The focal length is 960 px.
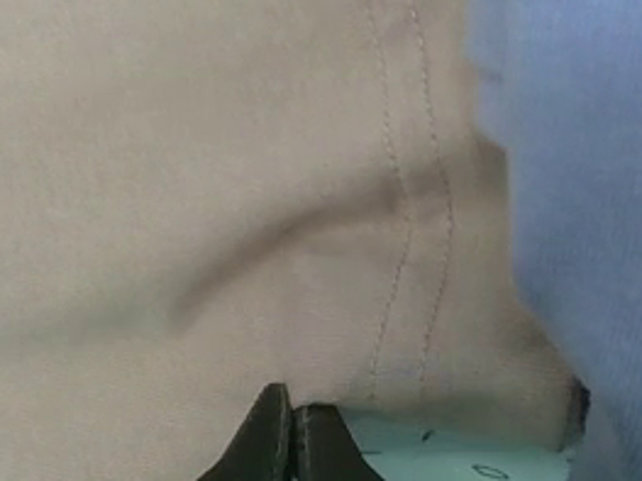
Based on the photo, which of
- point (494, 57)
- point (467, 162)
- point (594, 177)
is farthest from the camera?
point (467, 162)

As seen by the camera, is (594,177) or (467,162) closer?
(594,177)

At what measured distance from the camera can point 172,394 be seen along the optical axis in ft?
0.546

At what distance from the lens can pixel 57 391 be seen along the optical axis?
6.79 inches

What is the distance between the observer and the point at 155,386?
0.167 metres

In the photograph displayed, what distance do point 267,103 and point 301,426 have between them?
56 millimetres

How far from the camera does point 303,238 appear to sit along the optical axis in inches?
6.22

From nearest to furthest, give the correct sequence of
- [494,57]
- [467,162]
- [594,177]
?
[594,177], [494,57], [467,162]

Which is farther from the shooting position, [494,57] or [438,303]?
[438,303]

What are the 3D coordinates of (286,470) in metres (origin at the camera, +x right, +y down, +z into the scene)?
(-0.004, 0.027, 0.113)

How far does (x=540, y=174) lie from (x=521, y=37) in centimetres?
1.4

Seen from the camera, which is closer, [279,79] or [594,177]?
[594,177]

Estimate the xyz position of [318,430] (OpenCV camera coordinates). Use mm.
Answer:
(0, 24, 121)

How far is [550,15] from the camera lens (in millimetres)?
93

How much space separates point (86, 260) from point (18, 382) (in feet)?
0.095

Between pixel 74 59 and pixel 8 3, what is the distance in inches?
0.61

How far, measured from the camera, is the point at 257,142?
0.512 feet

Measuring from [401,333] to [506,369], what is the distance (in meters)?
0.017

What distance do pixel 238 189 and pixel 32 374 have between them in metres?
0.053

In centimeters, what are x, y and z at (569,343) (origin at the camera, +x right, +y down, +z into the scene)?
(2.6, 1.1, 10.0)

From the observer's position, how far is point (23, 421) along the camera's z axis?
175 mm

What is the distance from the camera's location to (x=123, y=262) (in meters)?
0.163

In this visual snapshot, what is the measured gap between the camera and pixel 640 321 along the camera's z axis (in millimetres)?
96
